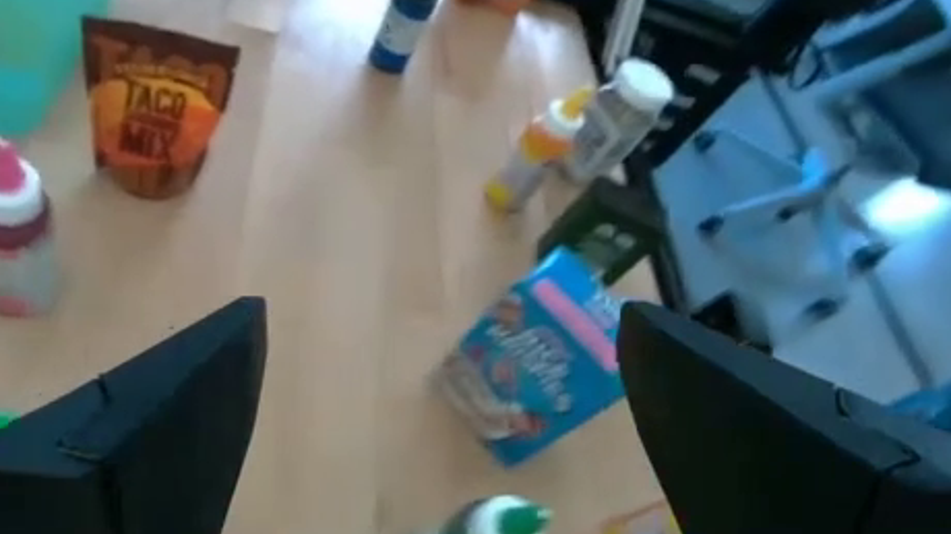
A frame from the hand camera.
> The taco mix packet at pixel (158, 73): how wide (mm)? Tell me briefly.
Measured across, the taco mix packet at pixel (158, 73) comes to 70 mm.
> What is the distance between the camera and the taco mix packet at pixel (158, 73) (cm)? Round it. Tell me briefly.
The taco mix packet at pixel (158, 73) has a depth from the camera of 36 cm.
